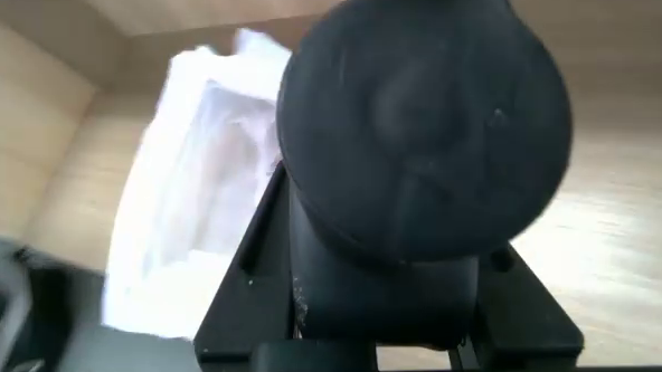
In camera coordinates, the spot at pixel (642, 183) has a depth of 13.3 in.
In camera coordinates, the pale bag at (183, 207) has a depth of 19.3 in.
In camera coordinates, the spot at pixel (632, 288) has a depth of 12.3 in.
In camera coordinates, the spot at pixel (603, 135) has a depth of 14.4 in.
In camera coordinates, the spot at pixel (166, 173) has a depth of 17.7 in.
